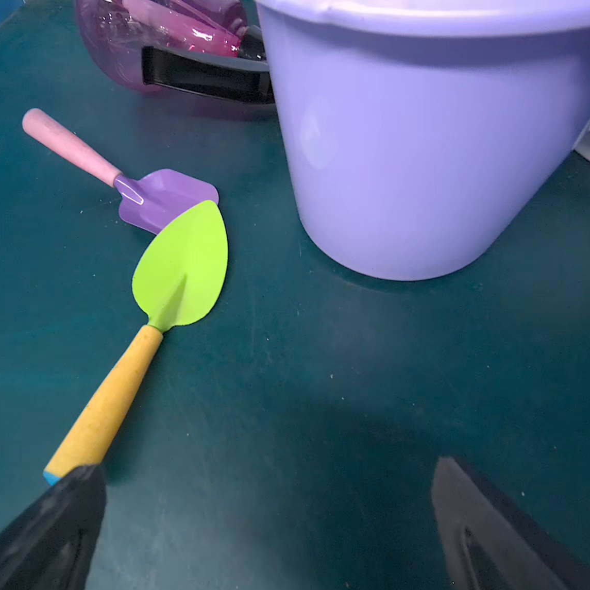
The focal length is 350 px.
Q: Would a gripper entering from the right border of the photo reach the purple shovel at <157, 196> sooner than one entering from the left border?
A: No.
Q: If the image is read out row by row starting from the top, is the lime-green shovel at <178, 277> reached before the pink handle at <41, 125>?
A: No.
Q: Suppose the pink handle gets nudged to the right in the picture; would it end up more centred?
A: Yes.
Q: Would it be wrong to say the purple shovel at <157, 196> is in the left half of the picture?
A: No.
Q: If the gripper was sweeping rightward in the camera view to line up with the pink handle and stopped now, which describes its error, stopped short or overshot?
A: Overshot.
